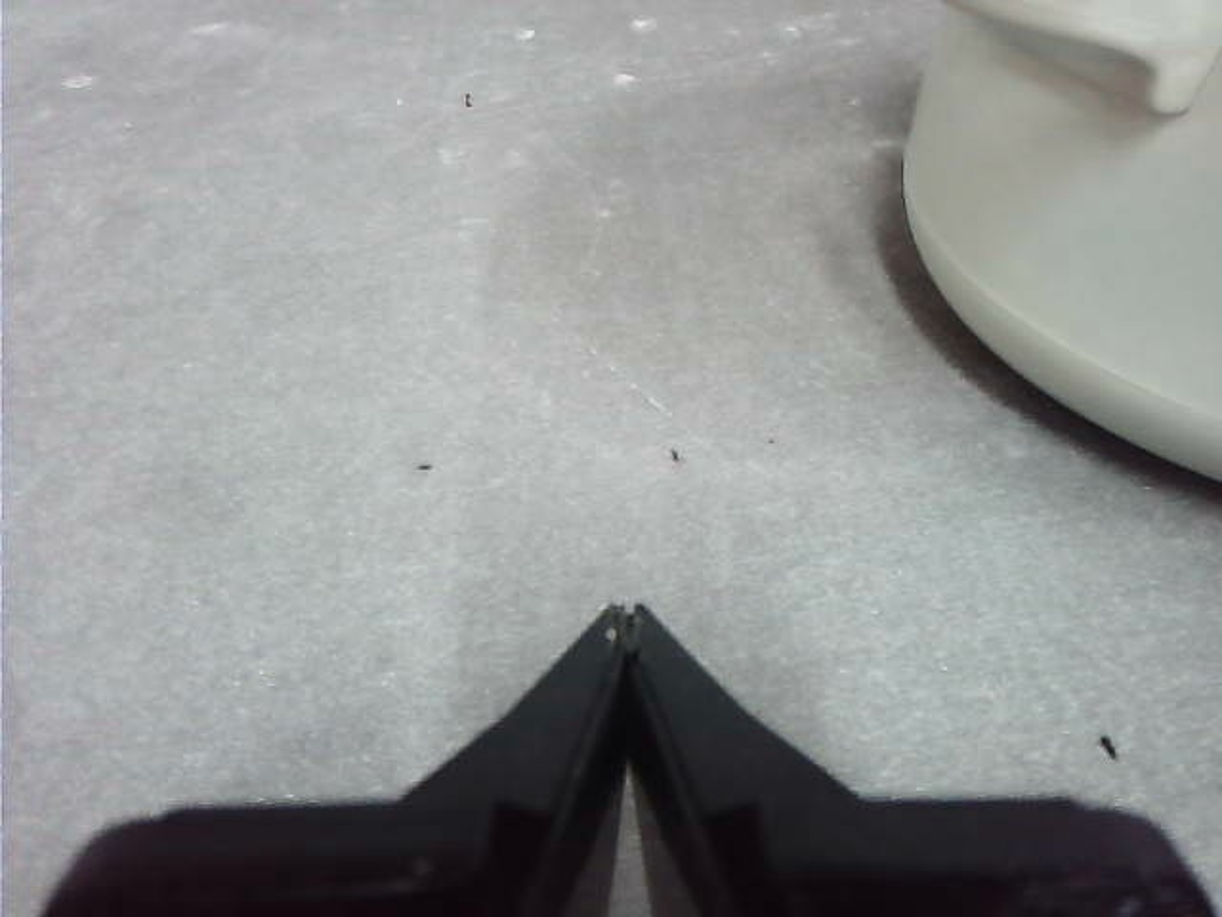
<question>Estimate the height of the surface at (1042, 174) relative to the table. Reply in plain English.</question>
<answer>The surface at (1042, 174) is 2.9 inches above the table.</answer>
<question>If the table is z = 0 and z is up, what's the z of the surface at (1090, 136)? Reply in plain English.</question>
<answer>The surface at (1090, 136) is 3.4 inches above the table.</answer>
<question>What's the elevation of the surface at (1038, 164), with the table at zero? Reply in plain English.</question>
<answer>Relative to the table, the height of the surface at (1038, 164) is 2.9 inches.</answer>
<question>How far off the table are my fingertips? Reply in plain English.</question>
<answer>The tool tip's height over the table is 2.6 inches.</answer>
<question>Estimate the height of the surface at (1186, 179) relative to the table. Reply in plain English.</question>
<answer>Measured up from the table, the surface at (1186, 179) is at 3.4 inches.</answer>
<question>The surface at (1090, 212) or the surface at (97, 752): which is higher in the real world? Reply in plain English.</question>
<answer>Of the surface at (1090, 212) and the surface at (97, 752), the surface at (1090, 212) is higher.</answer>
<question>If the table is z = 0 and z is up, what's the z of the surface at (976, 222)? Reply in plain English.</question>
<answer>The surface at (976, 222) is 1.9 inches above the table.</answer>
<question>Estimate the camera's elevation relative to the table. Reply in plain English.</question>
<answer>The camera is 7.0 inches above the table.</answer>
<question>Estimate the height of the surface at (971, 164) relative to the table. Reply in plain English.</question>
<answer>The surface at (971, 164) is 2.4 inches above the table.</answer>
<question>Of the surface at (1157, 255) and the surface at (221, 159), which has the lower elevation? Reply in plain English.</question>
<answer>Of the surface at (1157, 255) and the surface at (221, 159), the surface at (221, 159) is lower.</answer>
